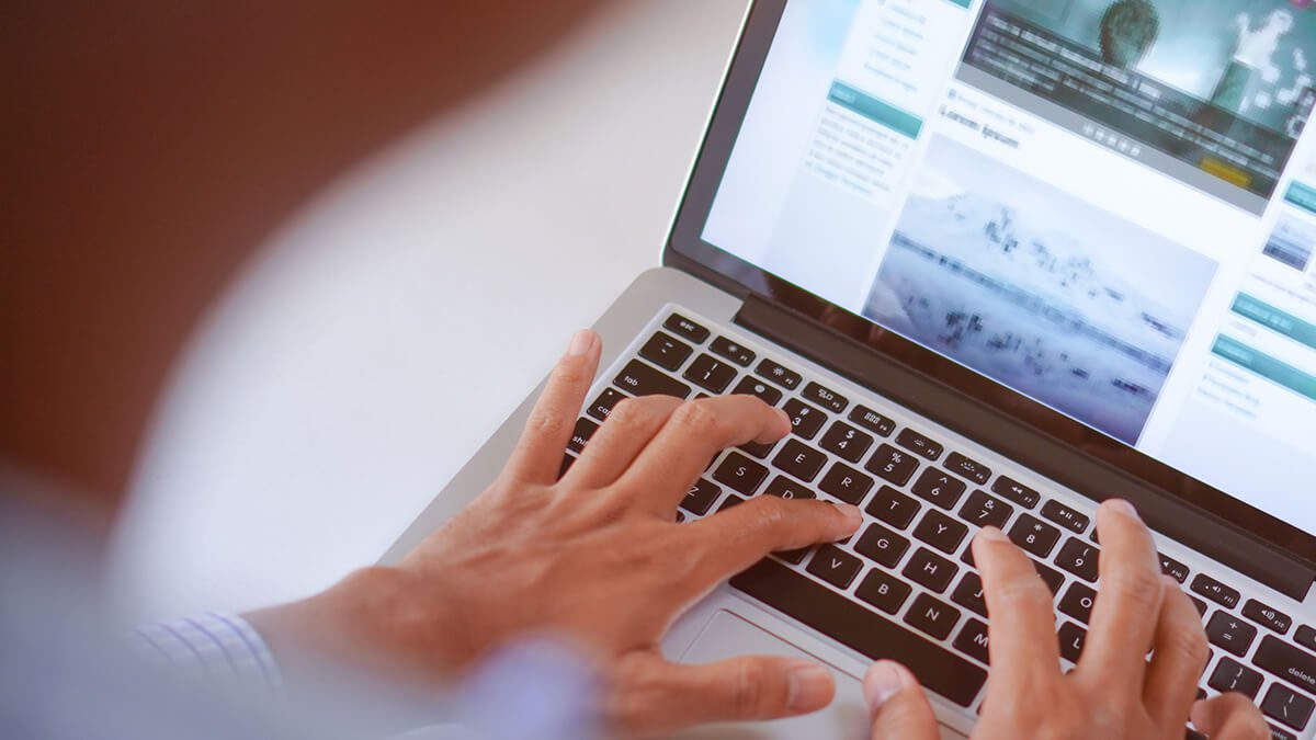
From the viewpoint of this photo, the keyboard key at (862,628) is 611 mm away.
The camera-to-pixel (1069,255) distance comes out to 640 mm.
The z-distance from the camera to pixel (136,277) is 862 mm.
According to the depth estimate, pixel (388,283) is 746 mm from the camera.
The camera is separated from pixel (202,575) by 653 mm.
